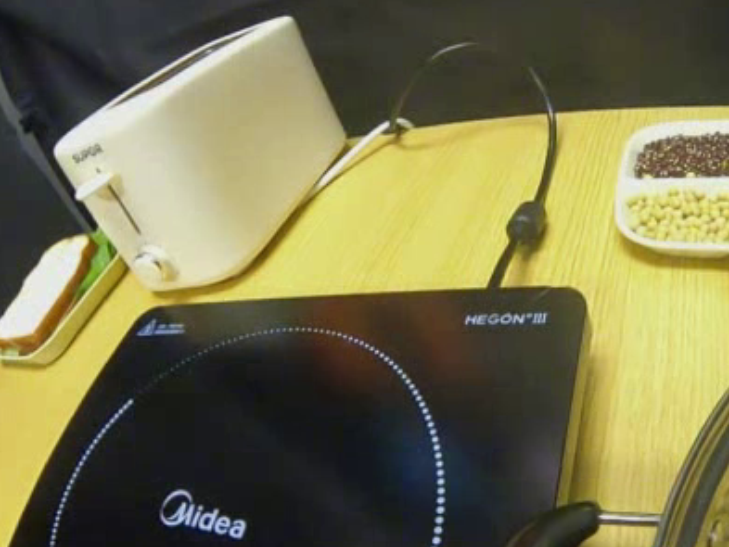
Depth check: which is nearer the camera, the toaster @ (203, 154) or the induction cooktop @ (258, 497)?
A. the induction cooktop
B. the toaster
A
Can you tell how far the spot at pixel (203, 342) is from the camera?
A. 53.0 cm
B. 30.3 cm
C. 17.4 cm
B
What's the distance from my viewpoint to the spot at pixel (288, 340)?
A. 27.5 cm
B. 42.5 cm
A
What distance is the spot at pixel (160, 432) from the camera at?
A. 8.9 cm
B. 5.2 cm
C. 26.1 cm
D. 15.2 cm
C
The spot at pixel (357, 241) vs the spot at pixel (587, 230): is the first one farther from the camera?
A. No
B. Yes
B
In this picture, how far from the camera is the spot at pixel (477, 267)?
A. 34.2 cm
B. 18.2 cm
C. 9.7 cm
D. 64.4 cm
A
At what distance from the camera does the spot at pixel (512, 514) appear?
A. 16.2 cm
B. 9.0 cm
A
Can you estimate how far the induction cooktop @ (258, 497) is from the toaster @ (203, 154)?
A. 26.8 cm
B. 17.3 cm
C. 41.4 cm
A
